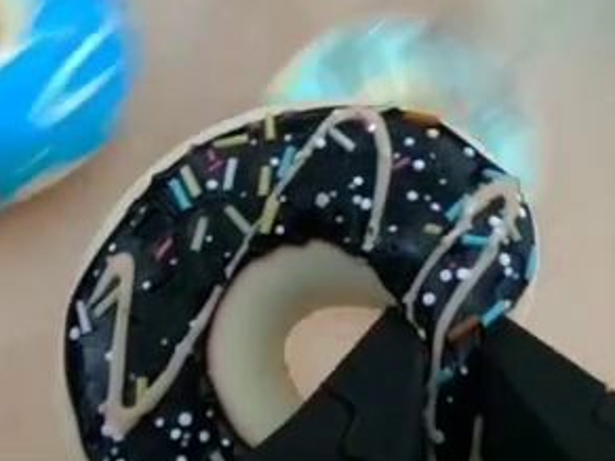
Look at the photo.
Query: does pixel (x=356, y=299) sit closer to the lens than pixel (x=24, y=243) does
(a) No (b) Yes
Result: b
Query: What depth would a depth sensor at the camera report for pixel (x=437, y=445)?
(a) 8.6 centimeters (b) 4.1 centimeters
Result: a
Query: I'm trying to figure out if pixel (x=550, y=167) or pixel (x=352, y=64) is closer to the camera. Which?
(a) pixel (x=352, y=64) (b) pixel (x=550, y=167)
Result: a
